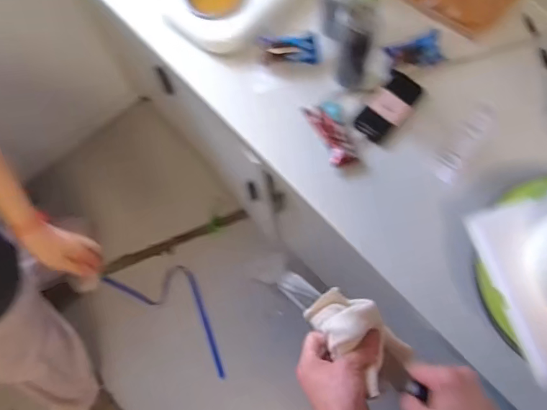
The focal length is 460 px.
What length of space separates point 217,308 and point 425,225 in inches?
36.73

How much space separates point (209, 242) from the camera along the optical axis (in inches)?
64.20

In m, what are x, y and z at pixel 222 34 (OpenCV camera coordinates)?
(-0.099, -0.334, 0.908)

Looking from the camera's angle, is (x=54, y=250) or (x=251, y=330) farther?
(x=251, y=330)

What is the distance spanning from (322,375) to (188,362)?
1.115m

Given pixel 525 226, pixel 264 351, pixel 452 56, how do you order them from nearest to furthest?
pixel 525 226 → pixel 452 56 → pixel 264 351

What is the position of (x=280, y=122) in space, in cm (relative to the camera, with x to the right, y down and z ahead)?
(1.3, -15.1, 84.9)

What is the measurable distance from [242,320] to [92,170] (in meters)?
0.827

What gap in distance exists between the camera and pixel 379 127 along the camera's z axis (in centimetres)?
85.8

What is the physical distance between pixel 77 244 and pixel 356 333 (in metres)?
0.499

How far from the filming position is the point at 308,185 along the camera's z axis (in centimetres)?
81.7

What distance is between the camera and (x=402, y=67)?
87.5 cm

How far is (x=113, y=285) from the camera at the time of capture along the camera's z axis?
1.598 metres

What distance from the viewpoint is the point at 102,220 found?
1.843 metres

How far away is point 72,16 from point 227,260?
3.224ft

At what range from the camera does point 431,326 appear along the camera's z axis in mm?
760

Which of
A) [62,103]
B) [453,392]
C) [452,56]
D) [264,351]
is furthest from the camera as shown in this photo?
[62,103]

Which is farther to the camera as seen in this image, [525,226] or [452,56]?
[452,56]

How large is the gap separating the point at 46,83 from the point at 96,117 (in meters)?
0.201

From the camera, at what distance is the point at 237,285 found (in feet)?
5.122

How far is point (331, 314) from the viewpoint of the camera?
54.8cm

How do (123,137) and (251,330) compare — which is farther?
(123,137)

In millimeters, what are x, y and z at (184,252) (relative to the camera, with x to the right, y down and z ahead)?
(-312, 168, 1638)
